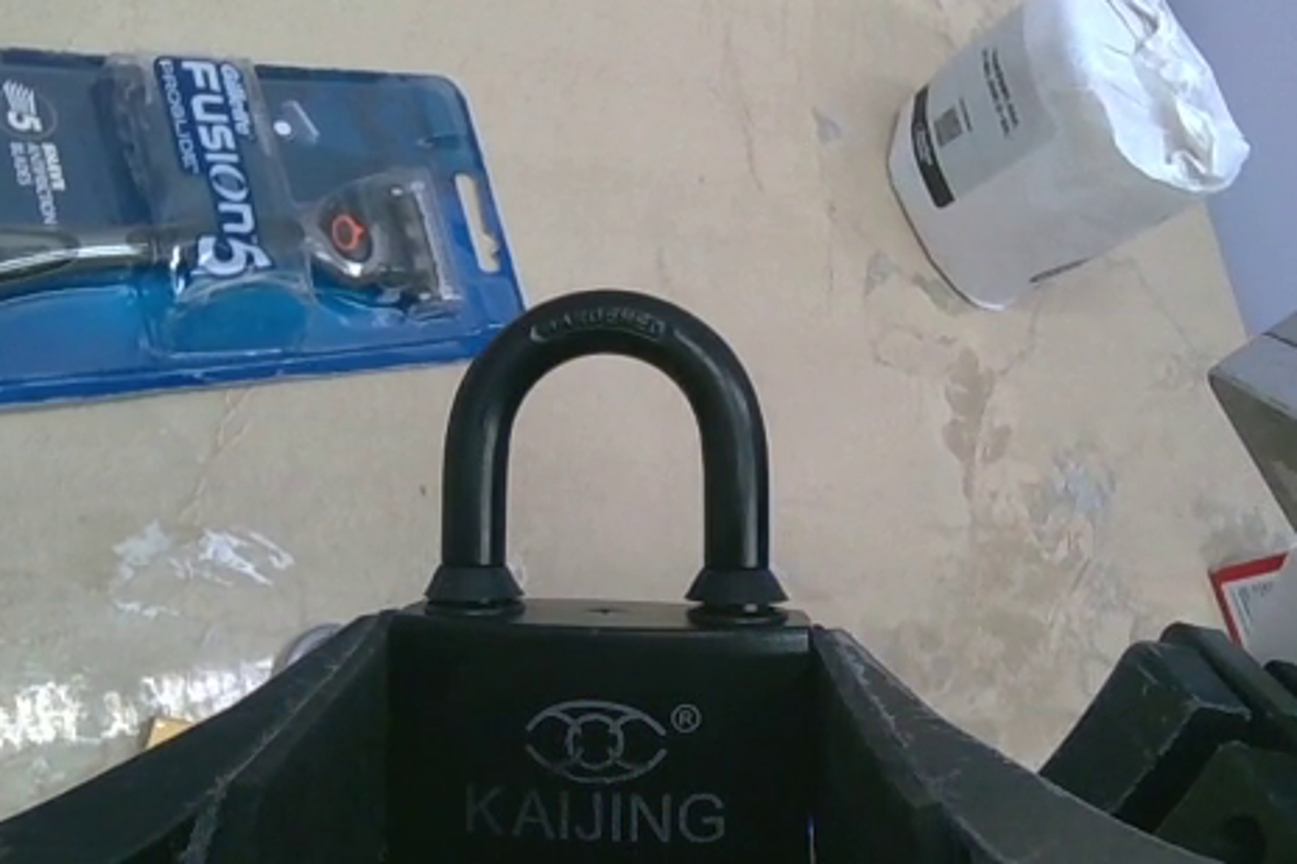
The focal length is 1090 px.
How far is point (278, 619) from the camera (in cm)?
30.0
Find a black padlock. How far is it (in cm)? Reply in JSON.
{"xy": [605, 761], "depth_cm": 12.5}
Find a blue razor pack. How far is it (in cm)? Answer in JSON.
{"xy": [15, 225], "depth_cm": 28.4}
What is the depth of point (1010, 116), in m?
0.454
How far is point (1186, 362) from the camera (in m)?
0.624
